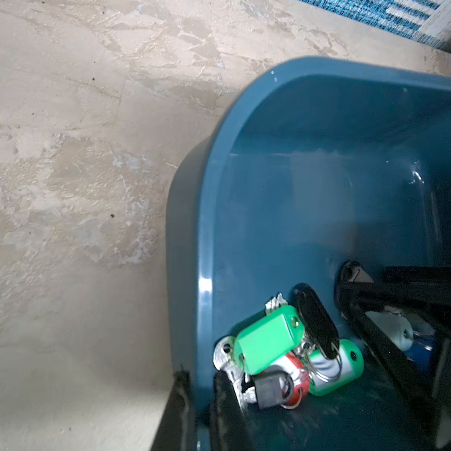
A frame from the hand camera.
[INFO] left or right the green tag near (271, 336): Right.
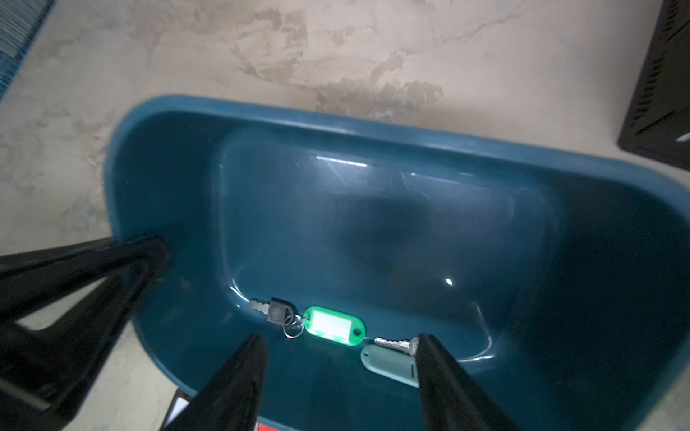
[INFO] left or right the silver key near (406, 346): Right.
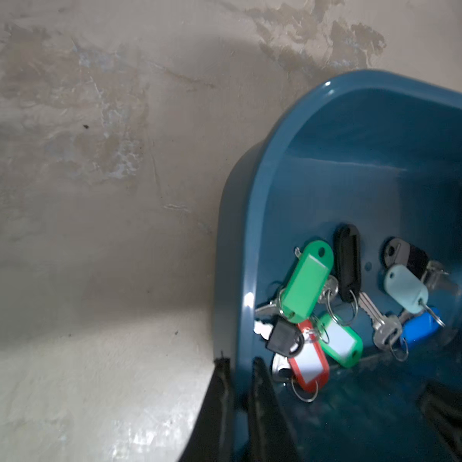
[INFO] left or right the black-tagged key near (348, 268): Right.
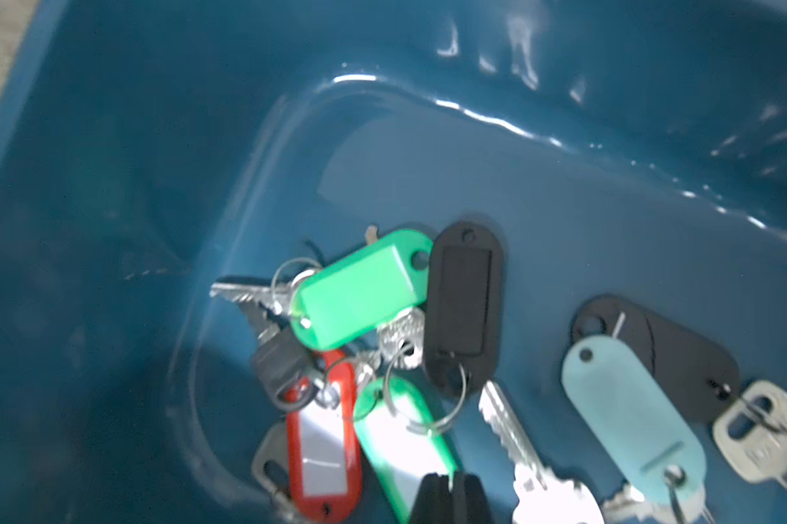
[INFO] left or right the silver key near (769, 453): Right.
